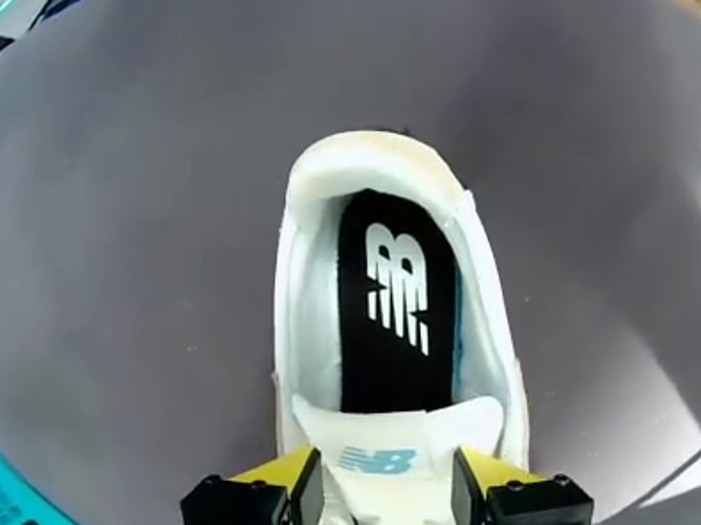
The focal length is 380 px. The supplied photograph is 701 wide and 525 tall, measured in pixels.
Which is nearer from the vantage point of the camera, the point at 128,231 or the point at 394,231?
the point at 394,231

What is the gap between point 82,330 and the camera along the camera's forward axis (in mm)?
265

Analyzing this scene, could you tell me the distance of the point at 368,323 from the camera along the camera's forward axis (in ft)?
0.57

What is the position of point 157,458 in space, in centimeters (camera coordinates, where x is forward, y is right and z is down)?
(24.5, -16.2, 15.1)

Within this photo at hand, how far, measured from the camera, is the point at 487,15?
0.21 meters

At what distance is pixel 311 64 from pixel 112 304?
232mm

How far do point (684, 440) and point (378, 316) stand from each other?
0.813 feet

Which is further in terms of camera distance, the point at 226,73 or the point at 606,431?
the point at 226,73

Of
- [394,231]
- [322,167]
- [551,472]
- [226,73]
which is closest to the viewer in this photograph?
[322,167]

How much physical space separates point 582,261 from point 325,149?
174 mm

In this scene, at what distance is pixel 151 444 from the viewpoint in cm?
24.7

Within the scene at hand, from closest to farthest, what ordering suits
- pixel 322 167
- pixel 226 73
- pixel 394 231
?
pixel 322 167, pixel 394 231, pixel 226 73

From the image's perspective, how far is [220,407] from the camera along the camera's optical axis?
0.768 feet

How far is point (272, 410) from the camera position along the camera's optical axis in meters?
0.23

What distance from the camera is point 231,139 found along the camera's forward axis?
0.24 m

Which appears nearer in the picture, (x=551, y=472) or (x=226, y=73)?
(x=551, y=472)

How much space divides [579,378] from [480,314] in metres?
0.12

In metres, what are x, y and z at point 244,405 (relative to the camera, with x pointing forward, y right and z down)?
(0.231, -0.073, 0.093)

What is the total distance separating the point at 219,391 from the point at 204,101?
0.680ft

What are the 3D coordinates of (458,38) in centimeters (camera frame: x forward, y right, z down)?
(21.6, 6.8, -15.6)

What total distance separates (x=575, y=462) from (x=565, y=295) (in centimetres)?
11.2

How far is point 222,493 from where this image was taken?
0.08m

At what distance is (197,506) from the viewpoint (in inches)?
2.79
